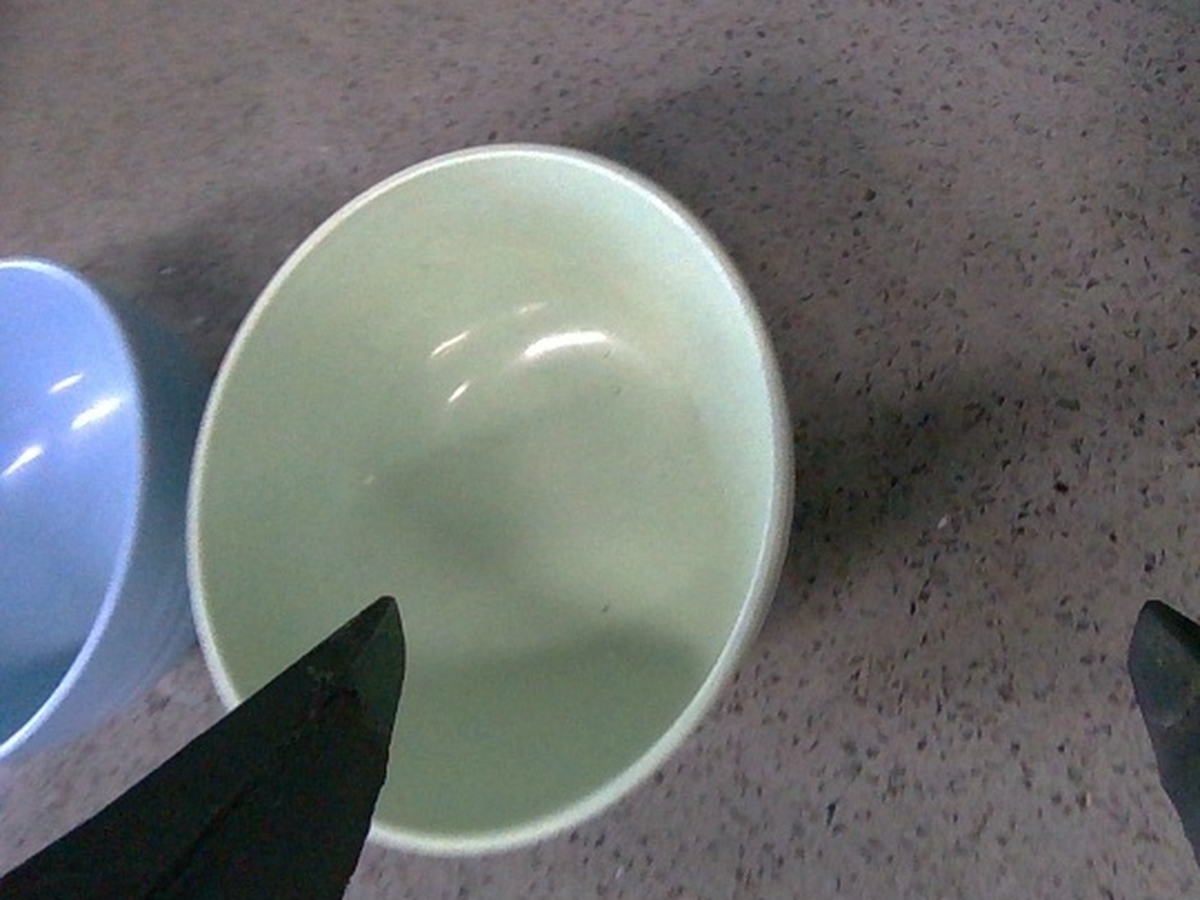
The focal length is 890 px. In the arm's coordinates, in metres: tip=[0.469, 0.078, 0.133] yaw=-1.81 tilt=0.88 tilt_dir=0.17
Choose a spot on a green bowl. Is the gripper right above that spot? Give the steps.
Green bowl: pixel (498, 412)
Where the gripper would land: (906, 643)
Gap right in the picture ~ -0.098 m
Gap up in the picture ~ 0.056 m
Picture right, in the arm's axes = (cos(yaw), sin(yaw)) = (cos(-1.81), sin(-1.81)) = (-0.237, -0.972)
Picture up, in the arm's axes = (-sin(yaw), cos(yaw)) = (0.972, -0.237)
Move = gap right * picture right + gap up * picture up = -0.098 * (-0.237, -0.972) + 0.056 * (0.972, -0.237) = (0.078, 0.082) m
Target = tip + move = (0.469, 0.078) + (0.078, 0.082) = (0.547, 0.160) m
Length of the move = sqrt(0.078**2 + 0.082**2) = 0.113 m
Lined up (within 0.02 m)? 0.113 >= 0.02, so no
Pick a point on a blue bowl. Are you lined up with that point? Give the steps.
Blue bowl: pixel (83, 401)
Where the gripper would land: (906, 643)
Gap right in the picture ~ -0.248 m
Gap up in the picture ~ 0.071 m
Picture right, in the arm's axes = (cos(yaw), sin(yaw)) = (cos(-1.81), sin(-1.81)) = (-0.237, -0.972)
Picture up, in the arm's axes = (-sin(yaw), cos(yaw)) = (0.972, -0.237)
Move = gap right * picture right + gap up * picture up = -0.248 * (-0.237, -0.972) + 0.071 * (0.972, -0.237) = (0.128, 0.224) m
Target = tip + move = (0.469, 0.078) + (0.128, 0.224) = (0.597, 0.302) m
Length of the move = sqrt(0.128**2 + 0.224**2) = 0.258 m
Lined up (within 0.02 m)? 0.258 >= 0.02, so no
